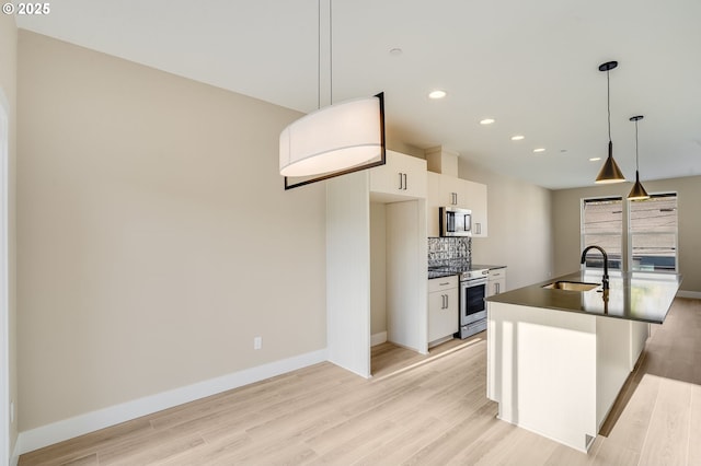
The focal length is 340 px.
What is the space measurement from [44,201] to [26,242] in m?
0.29

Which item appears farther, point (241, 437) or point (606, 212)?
point (606, 212)

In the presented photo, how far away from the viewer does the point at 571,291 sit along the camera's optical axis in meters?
2.90

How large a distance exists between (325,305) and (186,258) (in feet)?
5.35

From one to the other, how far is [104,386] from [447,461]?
8.25 feet

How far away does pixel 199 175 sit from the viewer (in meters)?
3.03

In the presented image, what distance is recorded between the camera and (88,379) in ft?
8.16

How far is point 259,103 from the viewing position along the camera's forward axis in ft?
11.2

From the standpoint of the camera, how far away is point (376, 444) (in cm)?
234

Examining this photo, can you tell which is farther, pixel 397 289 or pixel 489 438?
pixel 397 289

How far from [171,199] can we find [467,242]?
4.72 meters

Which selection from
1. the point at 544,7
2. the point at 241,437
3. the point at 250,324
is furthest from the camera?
the point at 250,324

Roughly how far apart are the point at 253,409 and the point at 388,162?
2727 mm

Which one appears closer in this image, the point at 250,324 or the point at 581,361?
the point at 581,361

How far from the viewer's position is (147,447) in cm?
232

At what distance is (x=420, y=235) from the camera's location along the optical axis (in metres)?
4.18

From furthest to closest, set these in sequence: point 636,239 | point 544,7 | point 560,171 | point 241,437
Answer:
point 636,239, point 560,171, point 241,437, point 544,7

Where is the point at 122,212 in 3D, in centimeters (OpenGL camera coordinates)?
(-178, 16, -265)

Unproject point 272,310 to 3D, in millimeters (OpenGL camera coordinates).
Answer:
(-803, -792, -3482)

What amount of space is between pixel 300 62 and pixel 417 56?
928 millimetres

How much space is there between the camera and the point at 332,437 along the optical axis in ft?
8.00

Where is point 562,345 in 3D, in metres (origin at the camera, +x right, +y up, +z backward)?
(1.45, -0.77, -2.32)

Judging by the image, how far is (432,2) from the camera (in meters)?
2.03
